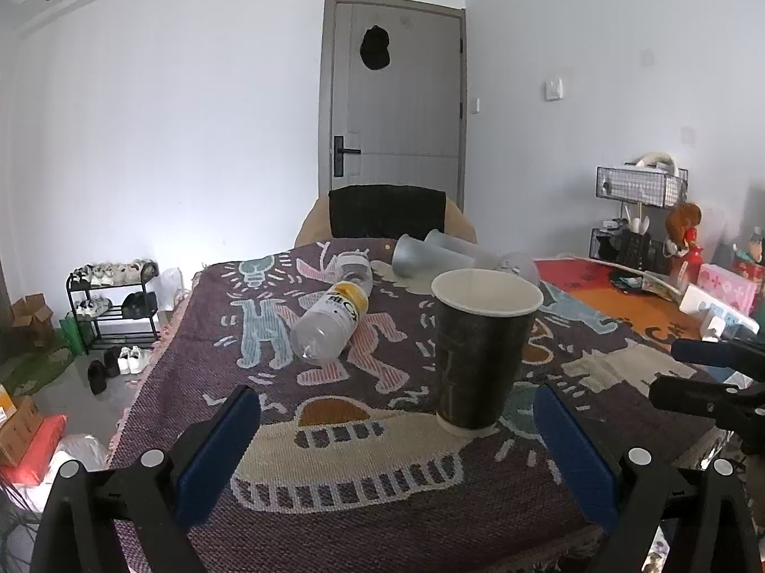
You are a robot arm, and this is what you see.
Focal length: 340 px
Input: To push the dark paper cup seen at x=474, y=346 toward the labelled bottle seen at x=319, y=336, should I put my hand on the left or right side of the dark paper cup seen at x=474, y=346, as seen from the camera? Format: JSON
Output: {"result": "right"}
Input: If a box is put right beside the labelled bottle seen at x=319, y=336 on its right-hand side in the picture, is it horizontally closer to the dark paper cup seen at x=474, y=346 than the labelled bottle seen at x=319, y=336 is? Format: JSON
Output: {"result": "yes"}
Input: If the labelled bottle seen at x=319, y=336 and the dark paper cup seen at x=474, y=346 swapped places, would the labelled bottle seen at x=319, y=336 end up closer to the camera than it is now? Format: JSON
Output: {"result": "yes"}
